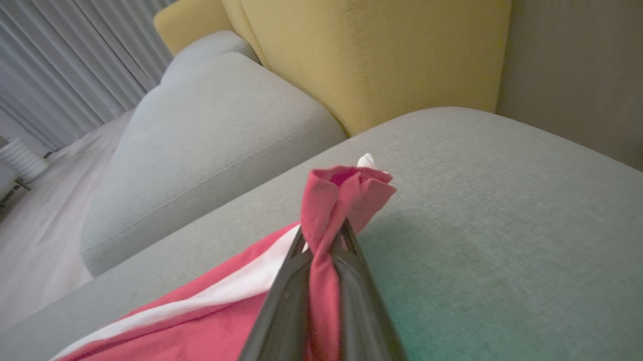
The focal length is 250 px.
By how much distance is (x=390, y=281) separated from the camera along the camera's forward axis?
0.545ft

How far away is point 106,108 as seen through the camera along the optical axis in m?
2.771

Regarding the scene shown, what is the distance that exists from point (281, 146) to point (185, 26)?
7.688ft

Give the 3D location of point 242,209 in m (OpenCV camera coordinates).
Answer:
(-0.090, 0.010, 0.281)

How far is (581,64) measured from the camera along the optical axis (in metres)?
0.352

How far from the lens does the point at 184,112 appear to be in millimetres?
629

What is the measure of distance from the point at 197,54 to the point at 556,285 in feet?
6.216

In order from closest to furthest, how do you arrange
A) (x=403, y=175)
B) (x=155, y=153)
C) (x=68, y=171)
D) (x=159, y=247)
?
1. (x=403, y=175)
2. (x=159, y=247)
3. (x=155, y=153)
4. (x=68, y=171)

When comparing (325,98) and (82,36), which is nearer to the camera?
(325,98)

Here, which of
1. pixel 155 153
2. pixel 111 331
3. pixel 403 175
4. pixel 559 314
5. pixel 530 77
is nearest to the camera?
pixel 559 314

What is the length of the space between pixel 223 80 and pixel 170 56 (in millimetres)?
2748

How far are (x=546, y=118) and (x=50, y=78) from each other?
3996mm

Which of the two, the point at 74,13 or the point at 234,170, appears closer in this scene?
the point at 234,170

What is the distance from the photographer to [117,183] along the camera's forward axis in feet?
1.603

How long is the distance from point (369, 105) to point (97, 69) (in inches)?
138.63

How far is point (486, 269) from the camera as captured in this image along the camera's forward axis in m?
0.154

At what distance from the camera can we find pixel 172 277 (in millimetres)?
235

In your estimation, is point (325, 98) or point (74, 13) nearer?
point (325, 98)

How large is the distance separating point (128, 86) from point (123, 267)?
136.26 inches

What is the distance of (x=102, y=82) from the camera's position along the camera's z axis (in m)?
2.630

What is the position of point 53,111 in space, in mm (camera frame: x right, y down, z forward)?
(-2984, -1001, 2588)

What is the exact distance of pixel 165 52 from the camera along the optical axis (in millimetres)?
2700

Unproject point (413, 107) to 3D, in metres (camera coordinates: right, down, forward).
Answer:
(0.156, -0.160, 0.421)
